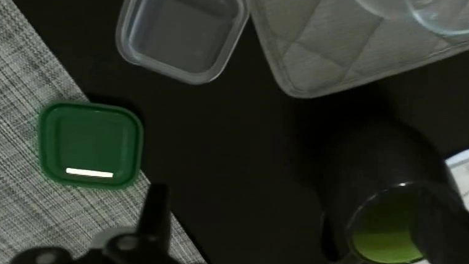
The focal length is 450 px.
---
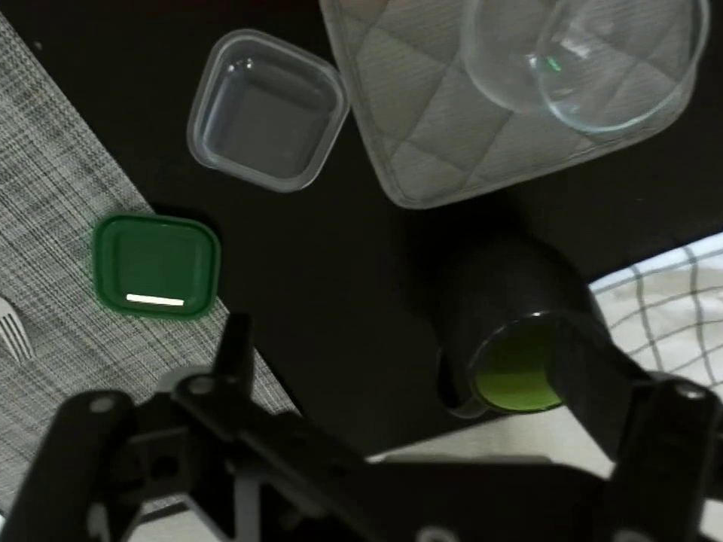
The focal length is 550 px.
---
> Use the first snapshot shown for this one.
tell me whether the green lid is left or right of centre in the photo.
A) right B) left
B) left
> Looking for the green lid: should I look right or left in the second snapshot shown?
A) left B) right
A) left
